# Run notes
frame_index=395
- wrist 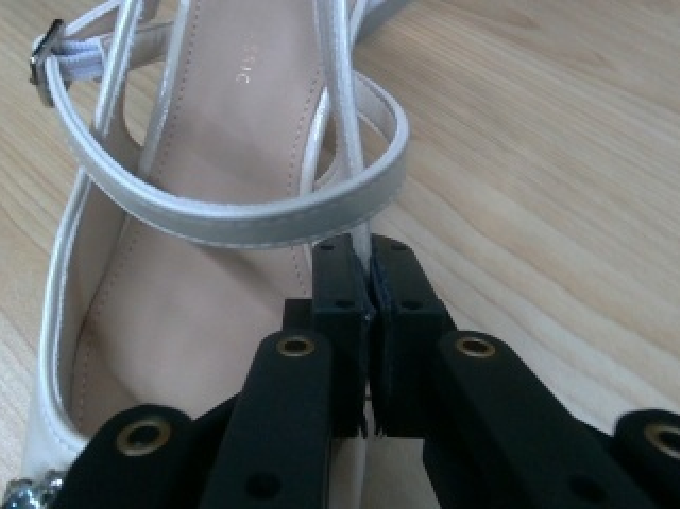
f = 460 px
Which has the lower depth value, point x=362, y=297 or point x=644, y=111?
point x=362, y=297
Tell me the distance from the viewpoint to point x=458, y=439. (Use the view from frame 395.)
2.6 in
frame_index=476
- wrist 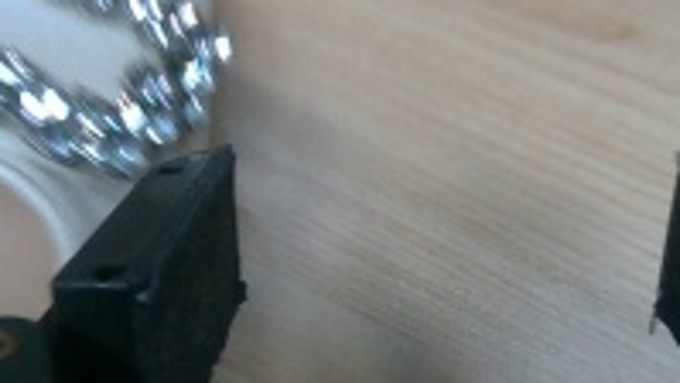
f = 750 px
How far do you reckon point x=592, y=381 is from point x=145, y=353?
3.9 in
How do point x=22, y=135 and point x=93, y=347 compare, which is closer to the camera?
point x=93, y=347
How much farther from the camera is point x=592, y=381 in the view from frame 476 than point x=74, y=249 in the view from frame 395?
1.1 in
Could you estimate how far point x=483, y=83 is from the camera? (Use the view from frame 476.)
6.6 in
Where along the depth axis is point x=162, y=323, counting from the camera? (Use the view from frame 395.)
4.8 in
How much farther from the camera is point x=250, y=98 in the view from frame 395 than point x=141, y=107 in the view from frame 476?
2.5 in
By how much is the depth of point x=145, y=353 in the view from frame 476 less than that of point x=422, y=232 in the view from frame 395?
3.5 in
